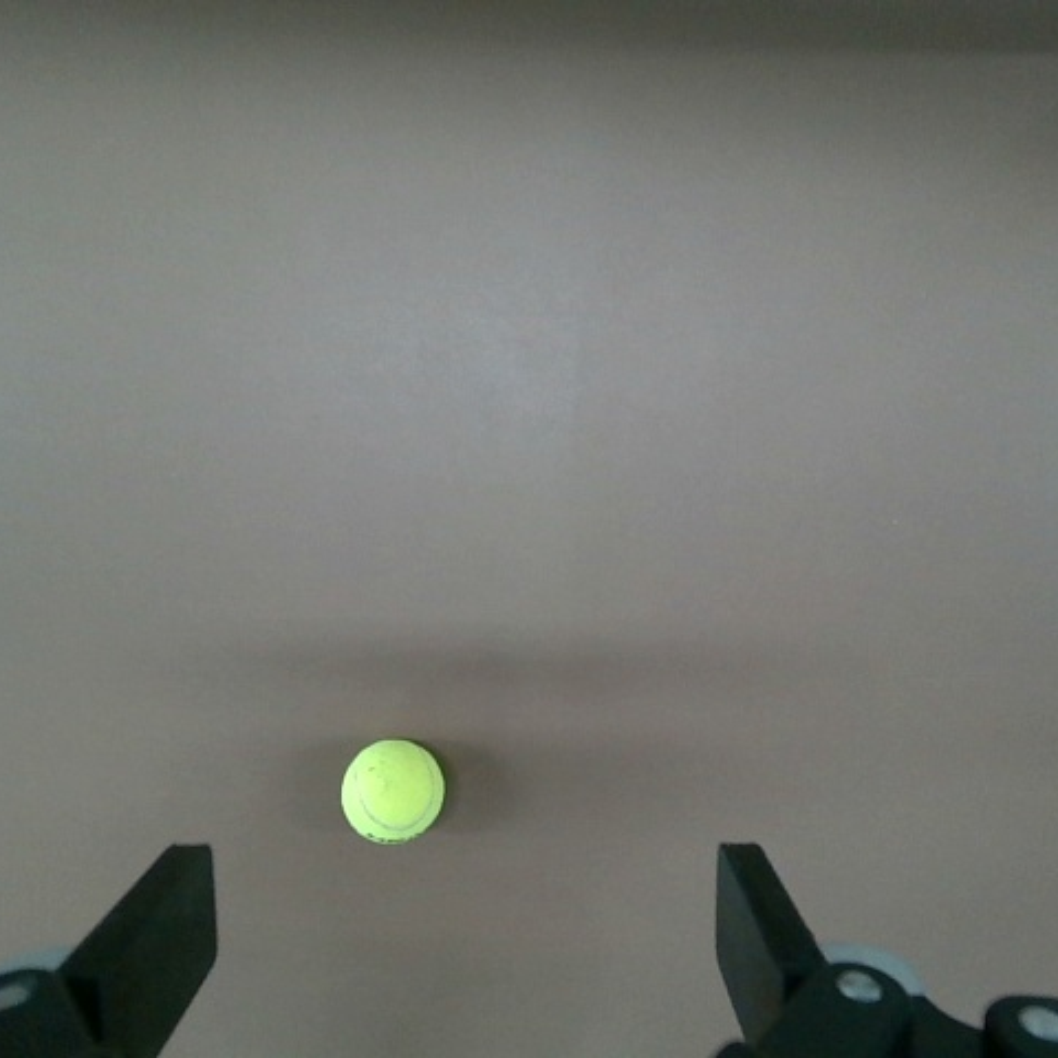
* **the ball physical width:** 0.064 metres
